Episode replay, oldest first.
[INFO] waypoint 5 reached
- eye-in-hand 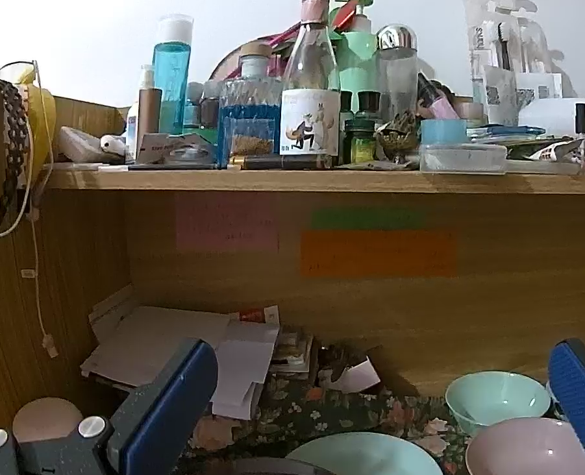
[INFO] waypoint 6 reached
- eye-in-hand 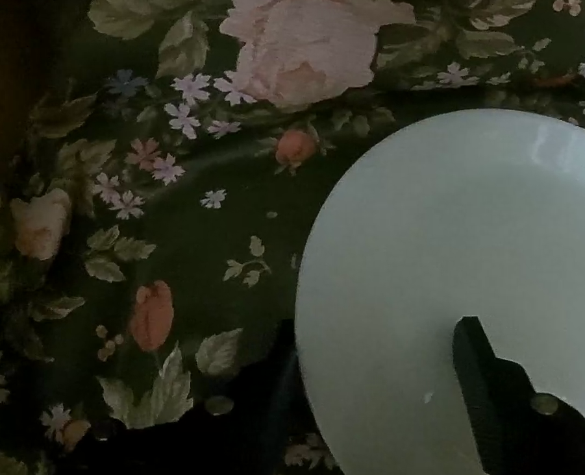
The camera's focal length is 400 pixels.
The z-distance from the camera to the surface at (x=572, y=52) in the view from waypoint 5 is 0.431 m.
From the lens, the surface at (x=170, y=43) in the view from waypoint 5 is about 0.389 m away.
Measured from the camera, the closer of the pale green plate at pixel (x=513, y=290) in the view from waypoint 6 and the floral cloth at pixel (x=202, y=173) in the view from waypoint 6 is the pale green plate.
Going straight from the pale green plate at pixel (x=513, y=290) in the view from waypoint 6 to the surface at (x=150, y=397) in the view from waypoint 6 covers 0.132 m.
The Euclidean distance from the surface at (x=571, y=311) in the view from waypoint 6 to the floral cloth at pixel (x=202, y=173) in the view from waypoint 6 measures 0.155 m.
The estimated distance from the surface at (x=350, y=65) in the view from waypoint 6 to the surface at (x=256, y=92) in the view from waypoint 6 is 0.034 m.
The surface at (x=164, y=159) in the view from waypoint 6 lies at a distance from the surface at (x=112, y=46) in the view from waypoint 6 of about 0.055 m.
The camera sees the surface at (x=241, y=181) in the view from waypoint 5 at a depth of 0.302 m.
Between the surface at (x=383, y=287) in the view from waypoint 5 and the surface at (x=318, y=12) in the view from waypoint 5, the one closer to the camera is the surface at (x=318, y=12) in the view from waypoint 5.
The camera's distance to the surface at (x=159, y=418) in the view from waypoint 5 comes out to 0.079 m.
